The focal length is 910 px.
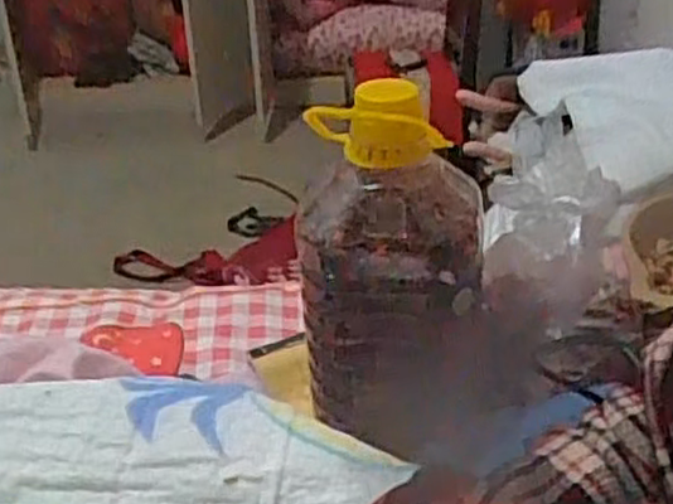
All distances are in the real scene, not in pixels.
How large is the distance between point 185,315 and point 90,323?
0.08 metres

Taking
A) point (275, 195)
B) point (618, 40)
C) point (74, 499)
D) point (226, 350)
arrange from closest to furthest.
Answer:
point (74, 499)
point (226, 350)
point (618, 40)
point (275, 195)

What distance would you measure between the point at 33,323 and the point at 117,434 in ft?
1.42

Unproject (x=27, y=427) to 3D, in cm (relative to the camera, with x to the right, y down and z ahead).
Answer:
(-13.3, 7.6, 39.9)

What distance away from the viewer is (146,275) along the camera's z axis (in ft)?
6.35

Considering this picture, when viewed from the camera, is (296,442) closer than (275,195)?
Yes

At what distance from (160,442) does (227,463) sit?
0.103ft

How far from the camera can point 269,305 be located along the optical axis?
2.683ft

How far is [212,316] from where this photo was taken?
0.80 meters

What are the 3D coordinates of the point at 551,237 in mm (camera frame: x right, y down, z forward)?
(159, -11, 662)

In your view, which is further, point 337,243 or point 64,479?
point 337,243

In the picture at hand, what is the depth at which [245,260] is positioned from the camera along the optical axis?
6.533 feet

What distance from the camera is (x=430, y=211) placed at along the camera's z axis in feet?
2.14

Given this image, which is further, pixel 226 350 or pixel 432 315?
pixel 226 350

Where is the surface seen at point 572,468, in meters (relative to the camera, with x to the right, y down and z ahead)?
(0.079, 0.073, 0.300)

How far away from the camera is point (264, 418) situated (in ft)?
1.37

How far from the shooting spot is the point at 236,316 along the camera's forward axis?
80.4 centimetres

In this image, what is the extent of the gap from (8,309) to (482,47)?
1.42 m

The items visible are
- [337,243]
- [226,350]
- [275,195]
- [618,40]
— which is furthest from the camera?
[275,195]

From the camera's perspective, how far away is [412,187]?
636mm

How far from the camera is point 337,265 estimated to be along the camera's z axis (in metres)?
0.59
